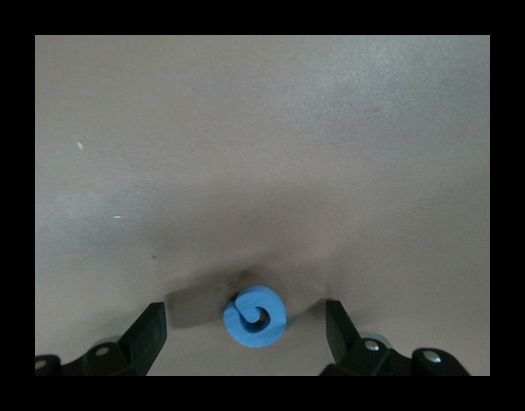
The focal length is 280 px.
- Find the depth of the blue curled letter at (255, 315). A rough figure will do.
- 0.14 metres
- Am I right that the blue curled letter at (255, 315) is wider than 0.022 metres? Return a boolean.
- true
